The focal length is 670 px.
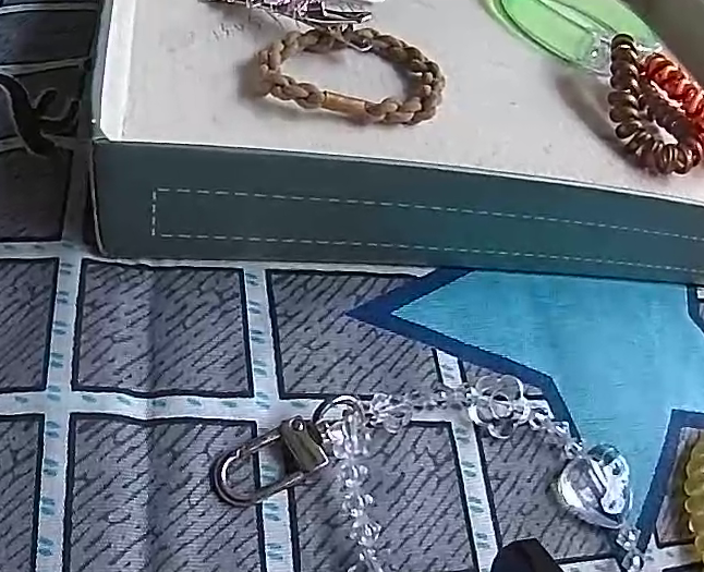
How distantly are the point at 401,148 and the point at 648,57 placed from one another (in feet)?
0.409

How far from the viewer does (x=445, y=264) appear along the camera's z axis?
0.172 meters

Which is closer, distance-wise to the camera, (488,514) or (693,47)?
(488,514)

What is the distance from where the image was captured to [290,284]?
15.8 centimetres

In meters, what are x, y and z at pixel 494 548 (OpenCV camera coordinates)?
(0.031, 0.053, 0.131)

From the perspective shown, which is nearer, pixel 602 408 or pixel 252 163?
pixel 252 163

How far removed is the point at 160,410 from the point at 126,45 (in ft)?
0.426

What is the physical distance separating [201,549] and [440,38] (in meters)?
0.201

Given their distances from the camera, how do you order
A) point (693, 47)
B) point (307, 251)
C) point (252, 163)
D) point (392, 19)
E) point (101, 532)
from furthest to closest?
point (693, 47) > point (392, 19) > point (307, 251) > point (252, 163) > point (101, 532)

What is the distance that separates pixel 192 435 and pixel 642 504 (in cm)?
10.7

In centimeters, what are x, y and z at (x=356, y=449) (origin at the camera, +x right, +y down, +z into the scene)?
(0.1, 3.2, 13.0)

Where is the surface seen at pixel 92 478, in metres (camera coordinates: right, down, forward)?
(-0.048, 0.036, 0.116)

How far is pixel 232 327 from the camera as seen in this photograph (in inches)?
5.77

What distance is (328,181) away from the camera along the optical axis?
0.458 feet

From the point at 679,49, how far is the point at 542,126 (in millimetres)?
171

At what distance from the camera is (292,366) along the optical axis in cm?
14.5

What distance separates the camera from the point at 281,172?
0.136m

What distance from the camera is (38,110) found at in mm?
176

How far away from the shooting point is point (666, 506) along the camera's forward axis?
5.83 inches

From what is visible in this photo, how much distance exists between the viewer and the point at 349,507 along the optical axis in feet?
0.416

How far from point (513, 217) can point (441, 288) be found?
2.6 centimetres

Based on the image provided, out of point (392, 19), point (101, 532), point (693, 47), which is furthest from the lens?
point (693, 47)

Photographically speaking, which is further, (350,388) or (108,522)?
(350,388)
